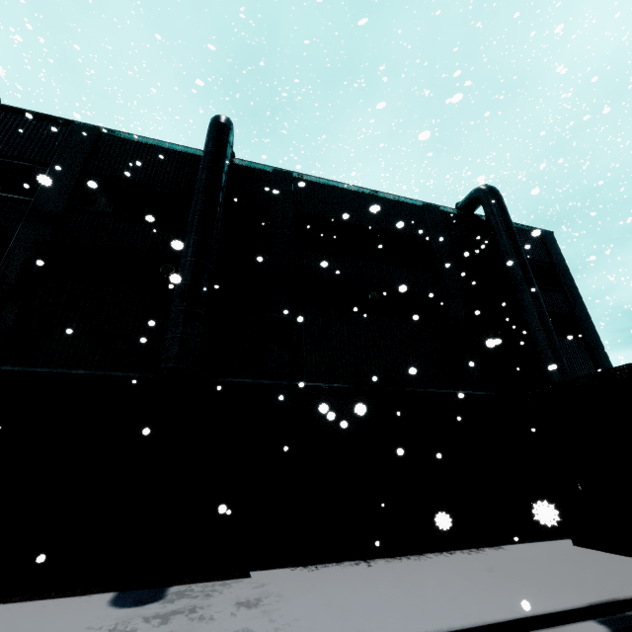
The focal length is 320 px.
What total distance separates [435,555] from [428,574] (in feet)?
6.53

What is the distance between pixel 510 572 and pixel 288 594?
530 cm

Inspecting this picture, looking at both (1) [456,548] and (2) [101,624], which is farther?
(1) [456,548]

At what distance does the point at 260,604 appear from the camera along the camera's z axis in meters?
6.00

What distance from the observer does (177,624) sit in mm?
5285

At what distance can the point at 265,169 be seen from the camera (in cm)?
1465

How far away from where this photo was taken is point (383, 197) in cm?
1627

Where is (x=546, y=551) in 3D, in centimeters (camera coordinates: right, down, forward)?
(681, 696, 934)

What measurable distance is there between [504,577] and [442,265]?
11.6 metres

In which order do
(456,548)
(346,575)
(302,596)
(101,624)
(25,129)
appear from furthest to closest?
(25,129)
(456,548)
(346,575)
(302,596)
(101,624)

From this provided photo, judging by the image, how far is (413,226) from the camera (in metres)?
16.0

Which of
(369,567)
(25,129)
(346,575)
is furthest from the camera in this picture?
(25,129)

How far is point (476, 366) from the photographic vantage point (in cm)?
1298

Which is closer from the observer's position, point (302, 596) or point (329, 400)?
point (302, 596)

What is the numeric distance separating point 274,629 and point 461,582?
14.4 feet

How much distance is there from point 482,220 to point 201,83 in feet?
53.2

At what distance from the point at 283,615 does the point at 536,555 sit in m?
7.76

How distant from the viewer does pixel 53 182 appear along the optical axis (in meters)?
11.2

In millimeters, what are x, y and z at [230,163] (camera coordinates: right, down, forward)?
(-3856, -6888, 14266)

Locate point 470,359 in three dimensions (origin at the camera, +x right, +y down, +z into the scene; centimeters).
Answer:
(638, 181, 1305)

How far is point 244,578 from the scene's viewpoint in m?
7.55

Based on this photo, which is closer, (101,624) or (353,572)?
(101,624)

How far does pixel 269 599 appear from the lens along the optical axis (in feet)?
20.4
